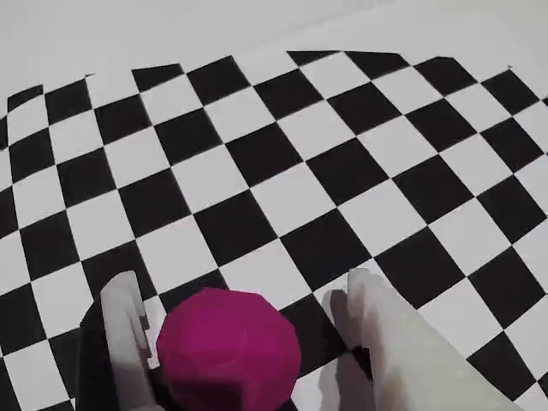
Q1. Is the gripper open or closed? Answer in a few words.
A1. It is open

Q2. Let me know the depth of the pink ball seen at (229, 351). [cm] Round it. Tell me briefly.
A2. Roughly 9 cm from the viewpoint.

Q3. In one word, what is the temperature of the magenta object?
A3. Unknown

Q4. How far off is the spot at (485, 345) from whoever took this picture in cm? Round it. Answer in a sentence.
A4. The camera is 12 cm from the spot at (485, 345).

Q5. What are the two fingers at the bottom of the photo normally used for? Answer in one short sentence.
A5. They are used for grasping and holding objects.

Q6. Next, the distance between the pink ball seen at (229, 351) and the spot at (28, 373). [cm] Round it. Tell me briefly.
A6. Somewhere around 8 cm.

